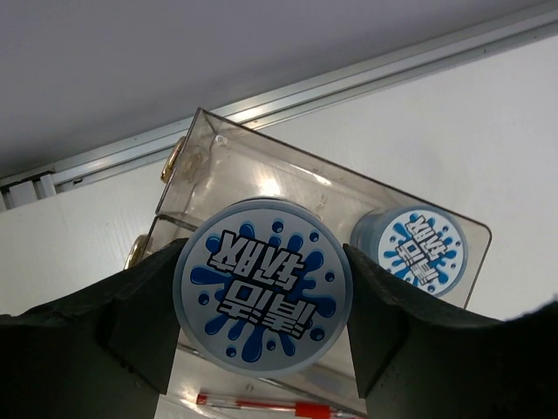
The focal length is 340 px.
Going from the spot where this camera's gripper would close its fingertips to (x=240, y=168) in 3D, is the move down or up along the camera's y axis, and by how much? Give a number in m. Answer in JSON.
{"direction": "up", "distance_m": 0.054}

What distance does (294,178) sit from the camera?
29.7 centimetres

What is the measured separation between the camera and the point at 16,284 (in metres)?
0.29

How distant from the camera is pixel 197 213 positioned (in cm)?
29.3

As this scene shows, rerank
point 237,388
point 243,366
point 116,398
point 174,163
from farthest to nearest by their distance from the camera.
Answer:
1. point 237,388
2. point 174,163
3. point 243,366
4. point 116,398

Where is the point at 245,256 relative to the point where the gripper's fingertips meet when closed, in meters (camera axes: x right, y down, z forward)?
(-0.005, -0.002, -0.033)

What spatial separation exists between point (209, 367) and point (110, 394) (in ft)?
0.75

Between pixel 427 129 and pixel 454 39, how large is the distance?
0.10m

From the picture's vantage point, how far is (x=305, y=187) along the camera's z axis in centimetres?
29.7

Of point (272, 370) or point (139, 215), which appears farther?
point (139, 215)

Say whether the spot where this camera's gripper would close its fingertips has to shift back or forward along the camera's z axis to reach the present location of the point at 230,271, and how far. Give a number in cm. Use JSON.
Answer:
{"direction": "back", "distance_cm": 3.3}

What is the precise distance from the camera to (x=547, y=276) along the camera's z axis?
0.30 meters

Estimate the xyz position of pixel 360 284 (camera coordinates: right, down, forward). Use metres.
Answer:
(0.026, 0.023, 0.109)

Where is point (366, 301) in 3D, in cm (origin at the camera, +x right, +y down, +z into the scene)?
(2.6, 2.6, 10.2)

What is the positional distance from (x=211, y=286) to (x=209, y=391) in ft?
0.71

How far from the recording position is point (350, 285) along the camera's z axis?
120 millimetres

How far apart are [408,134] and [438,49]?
0.09m

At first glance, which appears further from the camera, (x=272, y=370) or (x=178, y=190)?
(x=178, y=190)

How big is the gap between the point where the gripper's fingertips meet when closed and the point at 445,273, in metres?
0.14

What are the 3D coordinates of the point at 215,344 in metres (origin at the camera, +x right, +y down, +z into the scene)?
(-0.022, 0.045, 0.116)

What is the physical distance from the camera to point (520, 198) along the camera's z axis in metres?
0.30

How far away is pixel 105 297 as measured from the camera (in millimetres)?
85

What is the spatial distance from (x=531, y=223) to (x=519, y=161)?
5.7 cm

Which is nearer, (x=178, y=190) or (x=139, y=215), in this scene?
(x=178, y=190)

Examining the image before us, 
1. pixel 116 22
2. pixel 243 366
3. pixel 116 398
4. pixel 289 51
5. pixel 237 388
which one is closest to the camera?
pixel 116 398

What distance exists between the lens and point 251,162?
296 millimetres

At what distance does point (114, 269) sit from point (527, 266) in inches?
14.34
